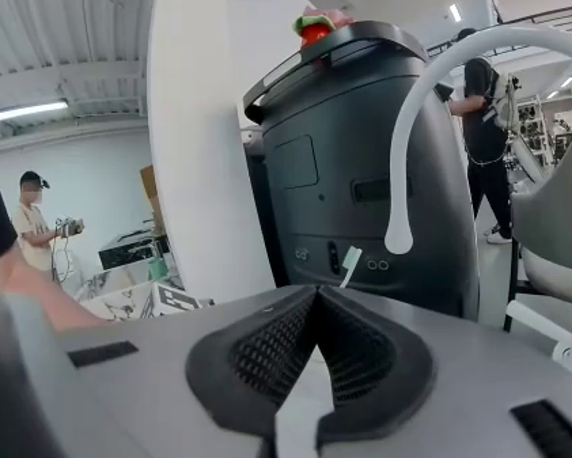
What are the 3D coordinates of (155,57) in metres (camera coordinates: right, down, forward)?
(-0.364, -0.413, 0.384)

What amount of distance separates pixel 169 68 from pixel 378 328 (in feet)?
2.158

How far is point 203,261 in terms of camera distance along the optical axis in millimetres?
531

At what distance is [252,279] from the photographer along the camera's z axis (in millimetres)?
618

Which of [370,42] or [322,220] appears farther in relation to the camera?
[322,220]

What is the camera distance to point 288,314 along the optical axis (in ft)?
0.304

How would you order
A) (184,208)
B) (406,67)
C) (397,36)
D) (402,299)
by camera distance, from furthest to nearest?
(184,208) > (402,299) > (406,67) > (397,36)

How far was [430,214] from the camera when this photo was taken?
320mm

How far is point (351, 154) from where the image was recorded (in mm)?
379

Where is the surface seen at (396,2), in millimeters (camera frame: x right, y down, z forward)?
(2330, -5080, 2431)

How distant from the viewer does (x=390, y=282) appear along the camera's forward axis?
40.8 cm

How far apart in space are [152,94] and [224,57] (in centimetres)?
25.3

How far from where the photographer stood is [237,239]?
0.582 meters

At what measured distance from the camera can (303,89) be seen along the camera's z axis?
41.3 centimetres

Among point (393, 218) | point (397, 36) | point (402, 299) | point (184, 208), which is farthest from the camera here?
point (184, 208)

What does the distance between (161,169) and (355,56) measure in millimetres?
504

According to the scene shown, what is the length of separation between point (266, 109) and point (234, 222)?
33.8 cm

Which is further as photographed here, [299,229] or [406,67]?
[299,229]

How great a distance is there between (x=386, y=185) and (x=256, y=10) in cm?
237.5

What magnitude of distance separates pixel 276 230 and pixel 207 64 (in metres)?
0.546

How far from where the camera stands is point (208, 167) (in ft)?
1.696

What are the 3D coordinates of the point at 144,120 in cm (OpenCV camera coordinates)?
(-258.7, -175.9, 303.7)
